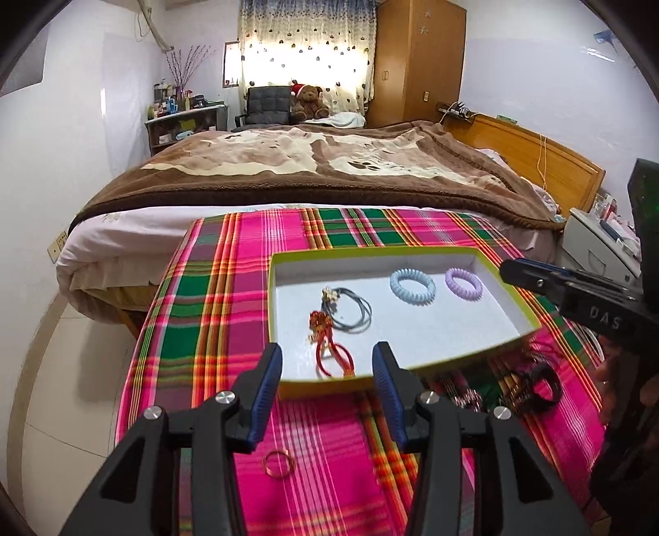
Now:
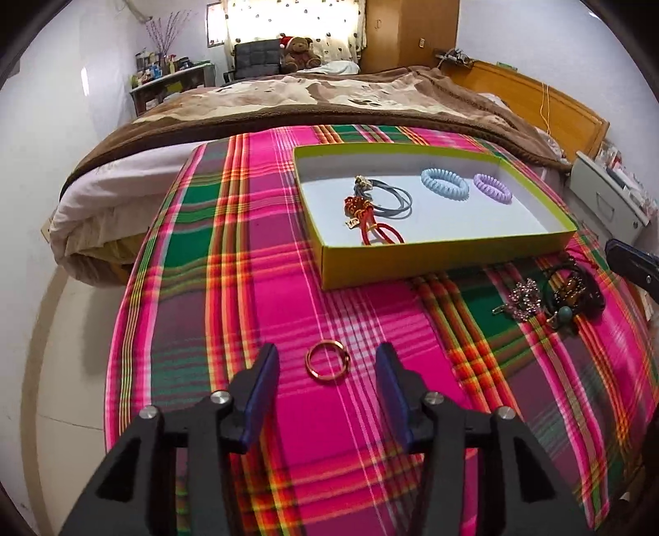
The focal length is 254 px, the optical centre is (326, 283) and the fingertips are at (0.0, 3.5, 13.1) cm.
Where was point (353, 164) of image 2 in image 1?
[326, 268]
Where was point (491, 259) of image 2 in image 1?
[438, 371]
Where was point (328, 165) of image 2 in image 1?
[302, 270]
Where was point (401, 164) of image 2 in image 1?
[374, 265]
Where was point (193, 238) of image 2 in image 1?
[184, 335]
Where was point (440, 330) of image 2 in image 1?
[369, 438]
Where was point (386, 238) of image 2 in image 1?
[340, 357]
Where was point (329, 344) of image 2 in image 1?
[280, 451]
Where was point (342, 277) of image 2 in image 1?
[295, 395]
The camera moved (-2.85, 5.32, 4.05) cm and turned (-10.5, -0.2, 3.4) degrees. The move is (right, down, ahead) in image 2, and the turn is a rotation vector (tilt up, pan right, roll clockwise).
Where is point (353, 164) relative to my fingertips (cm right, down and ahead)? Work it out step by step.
In image 1: (326, 268)
Lens distortion: too large to triangulate
Depth ≈ 23.8 cm
Right of the camera ≈ 2.8 cm
Down from the camera ≈ -12.2 cm
From the fingertips = (right, down, depth) - fingertips = (2.8, -12.2, 23.8) - (0.0, 3.5, 13.1) = (2.8, -15.7, 10.7) cm
Between the fingers? no
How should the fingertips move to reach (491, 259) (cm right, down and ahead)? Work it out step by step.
In image 1: (438, 371)
Lens distortion: too large to triangulate
Depth ≈ 16.2 cm
Right of the camera ≈ 12.5 cm
Down from the camera ≈ -1.8 cm
From the fingertips = (right, down, depth) - fingertips = (12.5, -1.8, 16.2) - (0.0, 3.5, 13.1) = (12.5, -5.3, 3.1) cm
Between the fingers? no
